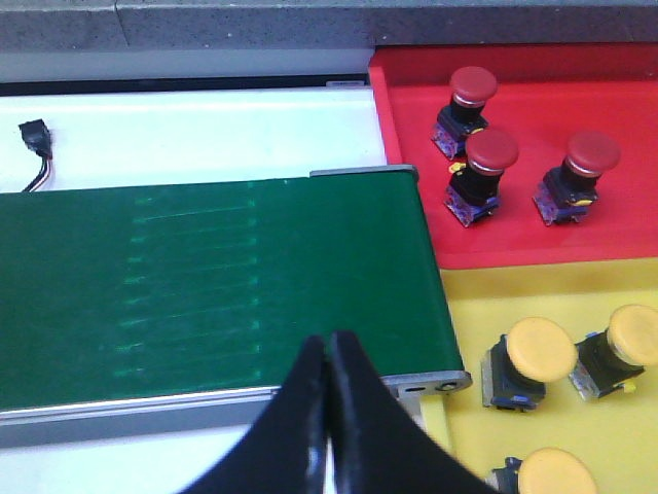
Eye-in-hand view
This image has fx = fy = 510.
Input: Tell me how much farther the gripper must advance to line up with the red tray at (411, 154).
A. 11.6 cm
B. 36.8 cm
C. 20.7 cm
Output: B
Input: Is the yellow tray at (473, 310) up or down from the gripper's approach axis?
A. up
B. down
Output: B
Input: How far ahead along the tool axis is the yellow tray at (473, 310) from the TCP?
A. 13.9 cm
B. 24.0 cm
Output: B
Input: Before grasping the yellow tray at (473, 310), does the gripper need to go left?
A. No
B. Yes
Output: A
